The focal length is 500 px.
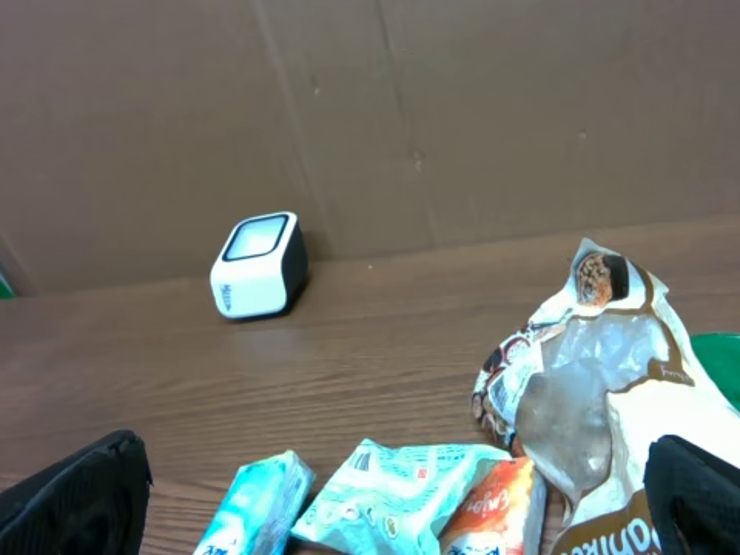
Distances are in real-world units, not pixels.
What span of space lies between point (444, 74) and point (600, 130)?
0.180m

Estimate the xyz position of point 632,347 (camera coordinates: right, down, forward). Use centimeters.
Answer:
(12.8, 3.4, 23.4)

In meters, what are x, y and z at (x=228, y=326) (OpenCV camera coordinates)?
(-0.163, 0.057, 0.599)

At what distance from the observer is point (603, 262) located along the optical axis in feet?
0.935

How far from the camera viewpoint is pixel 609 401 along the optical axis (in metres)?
0.209

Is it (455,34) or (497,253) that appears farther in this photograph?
(497,253)

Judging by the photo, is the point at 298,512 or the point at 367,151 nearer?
the point at 298,512

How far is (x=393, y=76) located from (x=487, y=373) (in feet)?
1.229

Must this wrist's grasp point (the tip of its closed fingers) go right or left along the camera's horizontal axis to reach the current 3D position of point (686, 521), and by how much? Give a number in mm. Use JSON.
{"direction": "right", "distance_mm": 45}

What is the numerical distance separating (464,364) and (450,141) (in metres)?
0.285

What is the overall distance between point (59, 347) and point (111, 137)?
0.295m

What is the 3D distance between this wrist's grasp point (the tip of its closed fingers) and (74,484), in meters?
0.054

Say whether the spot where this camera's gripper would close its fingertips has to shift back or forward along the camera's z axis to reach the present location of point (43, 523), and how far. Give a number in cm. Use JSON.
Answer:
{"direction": "back", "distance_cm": 2.2}

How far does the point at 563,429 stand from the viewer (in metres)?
0.257

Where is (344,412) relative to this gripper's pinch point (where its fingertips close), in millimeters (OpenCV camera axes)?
(-27, 73, 306)

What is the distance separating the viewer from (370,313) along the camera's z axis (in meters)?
0.534

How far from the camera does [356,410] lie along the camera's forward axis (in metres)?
0.399

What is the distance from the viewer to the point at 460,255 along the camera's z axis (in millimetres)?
607

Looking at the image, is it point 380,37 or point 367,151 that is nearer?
point 380,37

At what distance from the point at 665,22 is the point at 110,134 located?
0.705 meters

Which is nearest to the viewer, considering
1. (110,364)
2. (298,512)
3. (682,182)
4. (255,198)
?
(298,512)

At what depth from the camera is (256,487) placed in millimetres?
308

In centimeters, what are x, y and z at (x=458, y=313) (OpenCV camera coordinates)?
(8.7, 3.5, 48.6)

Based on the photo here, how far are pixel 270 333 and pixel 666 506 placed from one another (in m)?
0.498

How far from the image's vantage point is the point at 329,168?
64.3cm

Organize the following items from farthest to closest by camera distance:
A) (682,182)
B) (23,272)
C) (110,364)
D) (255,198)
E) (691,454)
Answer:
1. (23,272)
2. (255,198)
3. (110,364)
4. (682,182)
5. (691,454)

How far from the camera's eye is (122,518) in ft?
0.296
